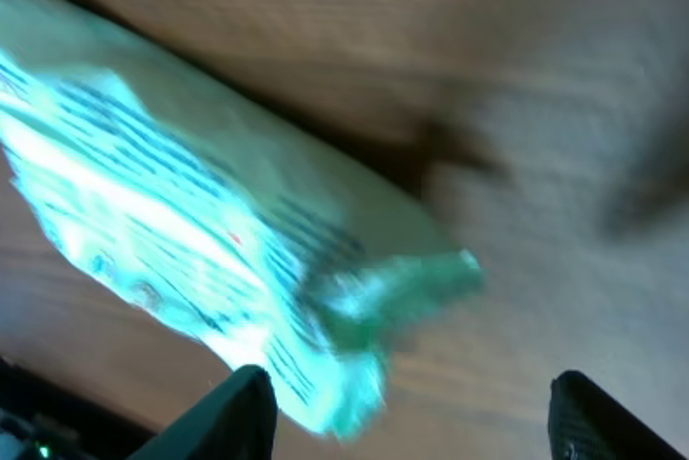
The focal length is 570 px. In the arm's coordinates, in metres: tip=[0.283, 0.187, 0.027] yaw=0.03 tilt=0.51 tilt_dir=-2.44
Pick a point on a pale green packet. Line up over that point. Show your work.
Pale green packet: pixel (240, 232)
Spot straight below the gripper: (484, 251)
Offset right in the image ≈ -0.041 m
Offset up in the image ≈ 0.012 m
Image right, in the arm's axes = (cos(yaw), sin(yaw)) = (cos(0.03), sin(0.03)) = (1.000, 0.030)
Image up, in the arm's axes = (-sin(yaw), cos(yaw)) = (-0.030, 1.000)
Move = offset right × image right + offset up × image up = -0.041 × (1.000, 0.030) + 0.012 × (-0.030, 1.000) = (-0.041, 0.011) m
Goal = tip + move = (0.283, 0.187) + (-0.041, 0.011) = (0.242, 0.198) m
Distance to move = √((-0.041)² + 0.011²) = 0.042 m
Lined up already (within 0.02 m)? 0.042 ≥ 0.02, so no
